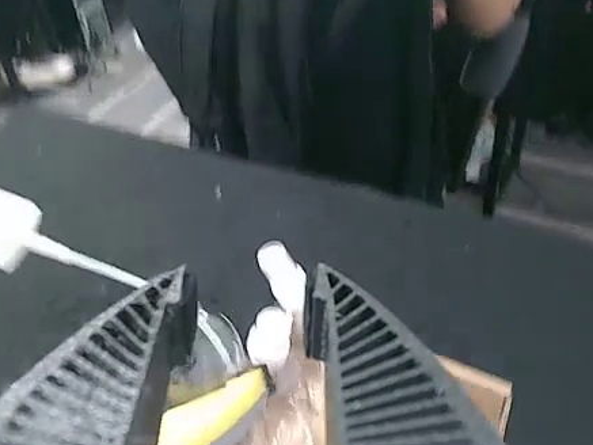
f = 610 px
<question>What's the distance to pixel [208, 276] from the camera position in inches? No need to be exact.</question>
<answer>21 inches</answer>
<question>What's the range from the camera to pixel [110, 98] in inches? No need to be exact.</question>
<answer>77 inches</answer>
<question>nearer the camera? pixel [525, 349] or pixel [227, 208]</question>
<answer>Pixel [525, 349]</answer>
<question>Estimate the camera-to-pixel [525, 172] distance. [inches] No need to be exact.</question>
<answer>59 inches</answer>
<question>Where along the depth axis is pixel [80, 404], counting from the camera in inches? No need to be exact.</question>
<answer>4 inches</answer>
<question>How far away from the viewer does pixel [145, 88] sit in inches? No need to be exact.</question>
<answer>77 inches</answer>
